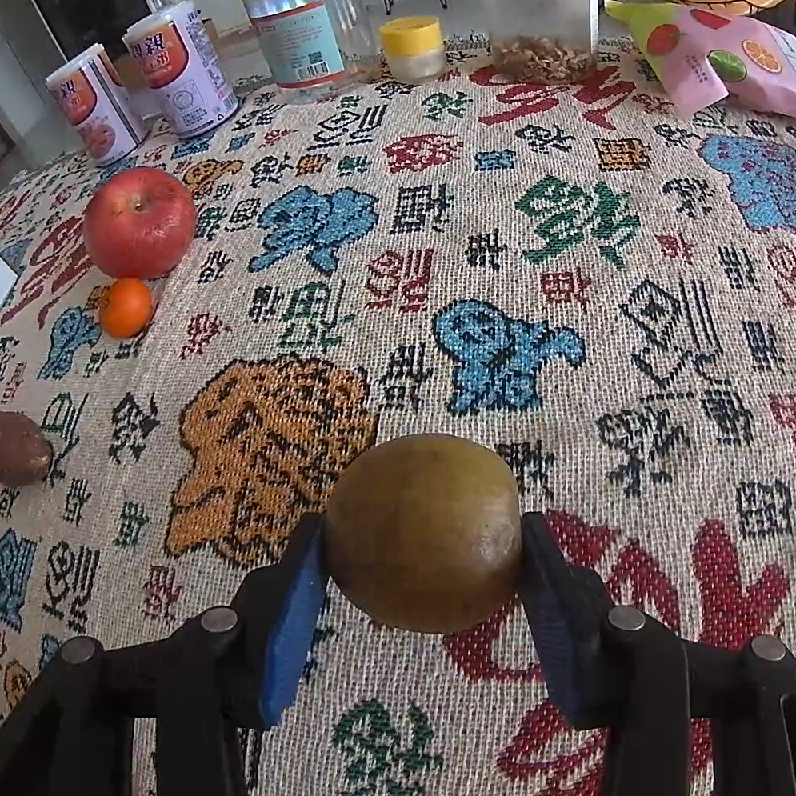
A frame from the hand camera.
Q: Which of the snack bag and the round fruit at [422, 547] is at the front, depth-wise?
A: the round fruit
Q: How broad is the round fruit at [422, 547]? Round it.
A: 4 centimetres
